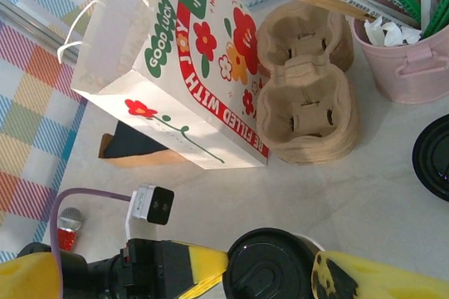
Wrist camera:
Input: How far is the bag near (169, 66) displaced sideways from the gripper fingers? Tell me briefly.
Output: Looks like 0.5 inches to the left.
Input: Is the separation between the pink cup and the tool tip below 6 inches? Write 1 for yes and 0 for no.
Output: 0
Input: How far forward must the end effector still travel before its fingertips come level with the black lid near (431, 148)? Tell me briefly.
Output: Approximately 8.7 inches.
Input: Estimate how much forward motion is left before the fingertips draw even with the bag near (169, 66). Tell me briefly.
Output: 10.0 inches in the pointing direction.
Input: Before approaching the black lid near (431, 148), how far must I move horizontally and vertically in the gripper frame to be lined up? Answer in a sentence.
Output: Aligning the claw with the black lid near (431, 148) in gripper coordinates takes 9.8 inches to the right and 2.8 inches down.
